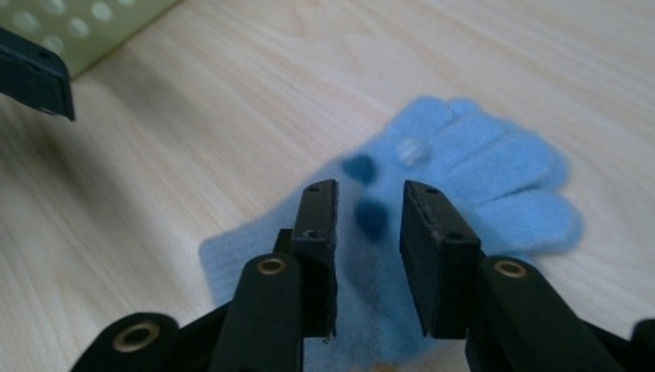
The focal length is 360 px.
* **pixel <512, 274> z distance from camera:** 0.065 metres.
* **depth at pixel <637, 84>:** 0.151 metres.
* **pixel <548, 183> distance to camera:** 0.141 metres.
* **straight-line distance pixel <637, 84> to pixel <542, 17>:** 0.053 metres.
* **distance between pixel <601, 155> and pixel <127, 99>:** 0.233 metres.
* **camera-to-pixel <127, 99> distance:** 0.200 metres.
